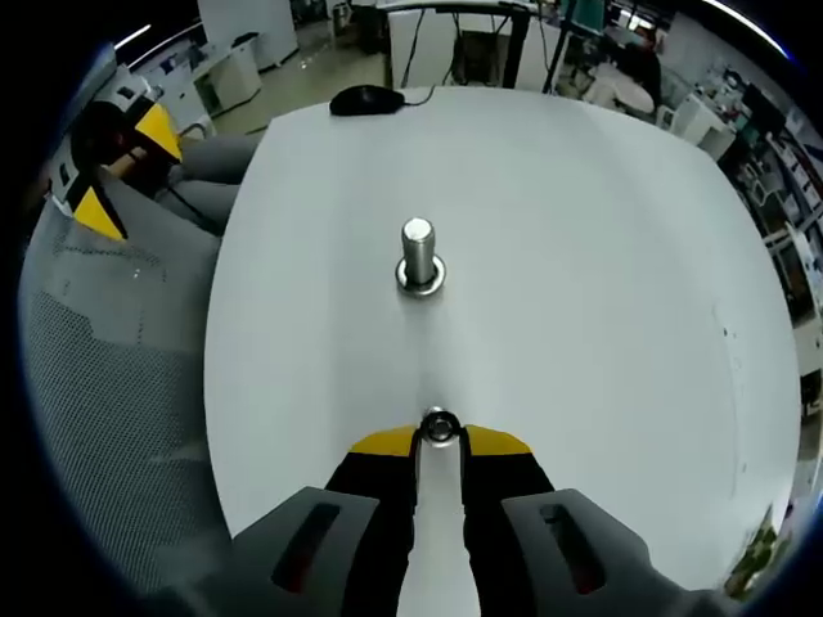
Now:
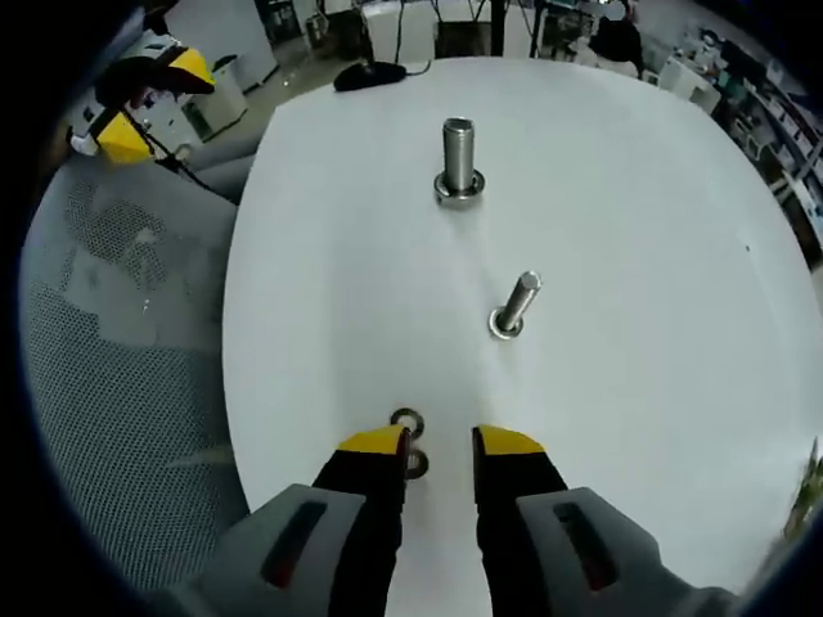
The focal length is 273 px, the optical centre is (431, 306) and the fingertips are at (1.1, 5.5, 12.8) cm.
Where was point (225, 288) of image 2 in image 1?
[209, 307]
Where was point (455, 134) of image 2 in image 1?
[414, 242]
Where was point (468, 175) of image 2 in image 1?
[428, 272]
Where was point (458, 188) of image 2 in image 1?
[417, 282]
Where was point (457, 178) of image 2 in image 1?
[416, 274]
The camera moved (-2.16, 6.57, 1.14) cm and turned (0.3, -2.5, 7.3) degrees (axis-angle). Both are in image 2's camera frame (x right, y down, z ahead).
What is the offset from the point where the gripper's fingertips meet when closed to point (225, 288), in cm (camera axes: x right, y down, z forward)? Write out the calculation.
In image 1: (209, 307)
Lens distortion: too large to triangulate
Estimated depth ≈ 18.3 cm
Right of the camera ≈ -17.6 cm
Down from the camera ≈ -1.6 cm
From the fingertips = (right, down, depth) - fingertips = (-17.6, -1.6, 18.3) - (1.1, 5.5, 12.8) = (-18.7, -7.1, 5.5) cm
Between the fingers? no
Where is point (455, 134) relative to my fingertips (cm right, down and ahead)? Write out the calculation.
In image 1: (414, 242)
Lens distortion: too large to triangulate
Estimated depth ≈ 13.3 cm
Right of the camera ≈ 1.4 cm
Down from the camera ≈ -9.9 cm
From the fingertips = (right, down, depth) - fingertips = (1.4, -9.9, 13.3) - (1.1, 5.5, 12.8) = (0.3, -15.4, 0.5) cm
Between the fingers? no
